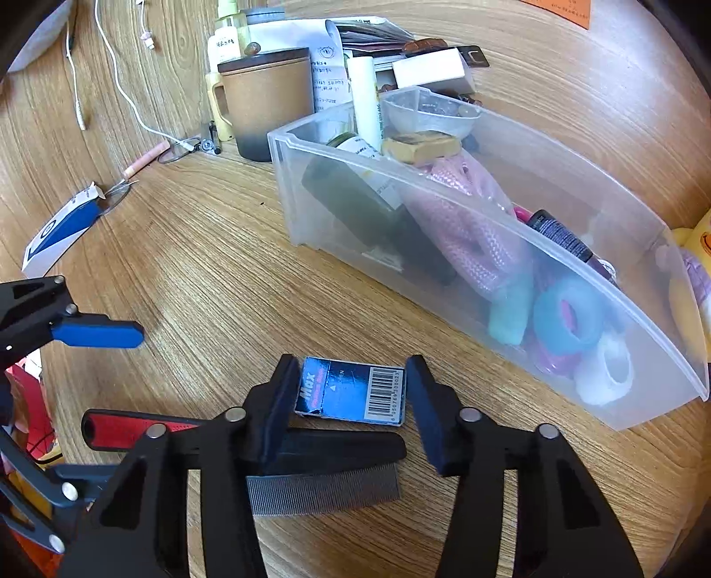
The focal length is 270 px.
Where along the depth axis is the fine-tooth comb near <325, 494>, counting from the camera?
Roughly 93 mm.

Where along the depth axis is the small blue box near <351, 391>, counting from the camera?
Roughly 116 mm.

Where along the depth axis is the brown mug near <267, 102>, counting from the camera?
Roughly 194 mm.

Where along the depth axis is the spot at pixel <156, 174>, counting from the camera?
Roughly 264 mm.

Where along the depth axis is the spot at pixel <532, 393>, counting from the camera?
Roughly 116 mm.

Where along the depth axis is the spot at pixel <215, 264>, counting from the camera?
Roughly 169 mm.

